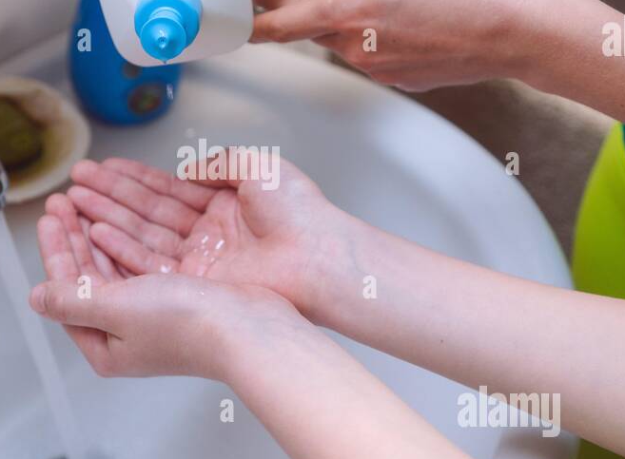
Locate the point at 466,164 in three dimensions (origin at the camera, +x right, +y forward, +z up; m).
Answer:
(0.10, 0.74, 0.04)

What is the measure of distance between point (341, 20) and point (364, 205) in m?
0.18

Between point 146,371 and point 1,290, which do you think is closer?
point 146,371

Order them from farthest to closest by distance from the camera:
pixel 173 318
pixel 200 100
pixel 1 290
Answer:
pixel 200 100 > pixel 1 290 > pixel 173 318

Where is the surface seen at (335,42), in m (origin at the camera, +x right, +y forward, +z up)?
(0.01, 0.68, 0.11)

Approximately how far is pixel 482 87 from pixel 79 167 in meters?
0.39

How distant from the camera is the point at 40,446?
2.29ft

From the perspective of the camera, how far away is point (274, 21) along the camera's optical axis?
0.65 meters

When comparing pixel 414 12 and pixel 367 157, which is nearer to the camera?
pixel 414 12

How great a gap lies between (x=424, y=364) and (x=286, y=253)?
94mm

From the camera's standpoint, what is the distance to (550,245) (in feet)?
2.23

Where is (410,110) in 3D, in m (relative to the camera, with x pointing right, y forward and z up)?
(0.07, 0.78, 0.08)

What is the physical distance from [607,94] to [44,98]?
36cm

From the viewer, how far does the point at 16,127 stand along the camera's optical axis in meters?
0.71

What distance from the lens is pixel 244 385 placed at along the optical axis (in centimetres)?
50

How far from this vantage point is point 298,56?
0.82 meters

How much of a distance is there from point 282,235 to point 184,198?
0.08 metres

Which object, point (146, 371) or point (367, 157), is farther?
point (367, 157)

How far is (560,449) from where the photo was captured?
575mm

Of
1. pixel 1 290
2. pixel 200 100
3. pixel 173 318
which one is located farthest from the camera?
pixel 200 100

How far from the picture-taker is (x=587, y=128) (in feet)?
2.94

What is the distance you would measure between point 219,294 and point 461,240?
220 mm

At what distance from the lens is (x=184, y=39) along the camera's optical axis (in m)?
0.51
